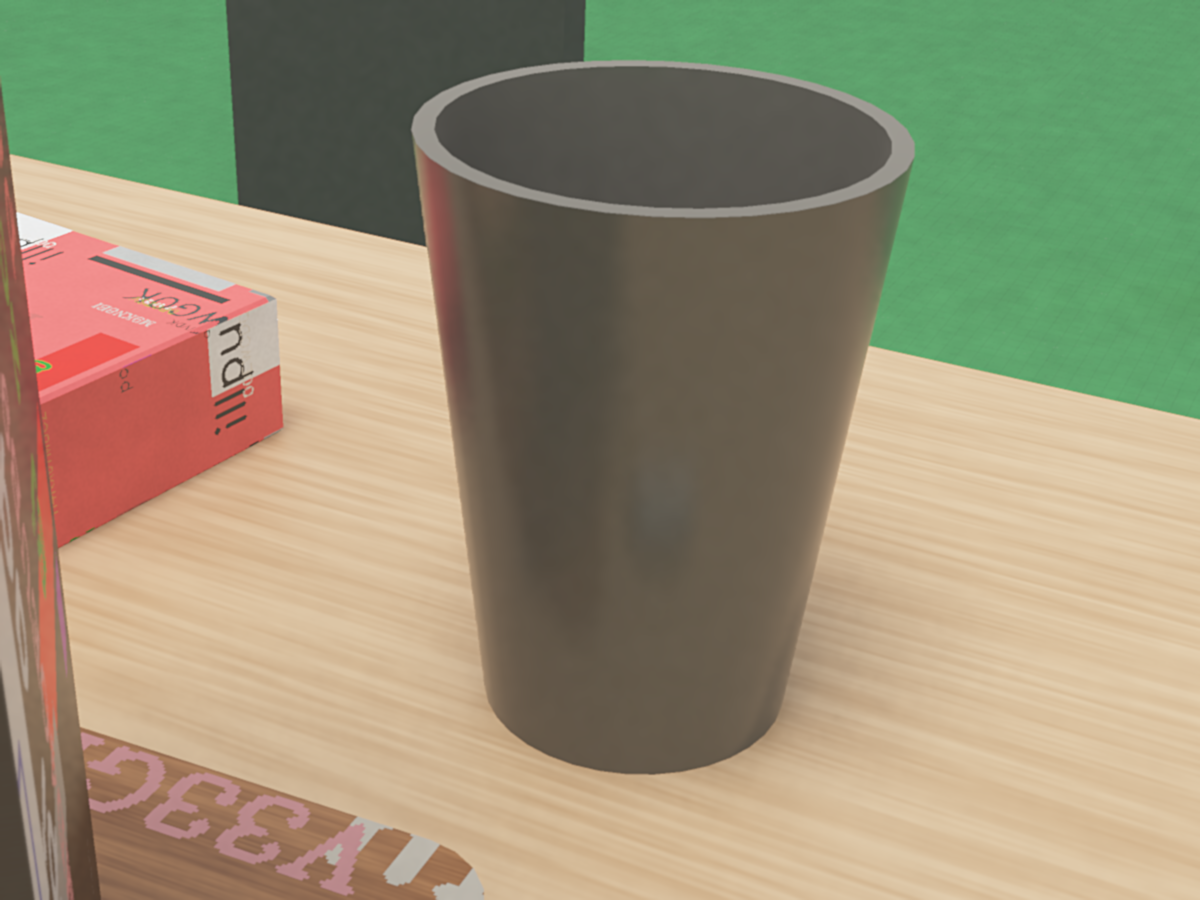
If I'm looking through this camera, how far away is the cup at (650,383)? Give it in cm. Roughly is fine.
23
If I'm looking through this camera, how far away is the point at (677,102)? Give it in cm. Roughly is fine.
27
If I'm looking through this camera, how far away is the point at (710,96)? Give it in cm. Roughly is fine.
27
If I'm looking through this camera, how far away is the point at (31,530)? Give it in cm. Roughly is fine.
16
If I'm looking through this camera, how far away is the point at (670,104)? Give it in cm. Roughly is fine.
27
If I'm looking through this camera, how far away is the point at (939,386)? Give it in cm. Roughly is fine.
39
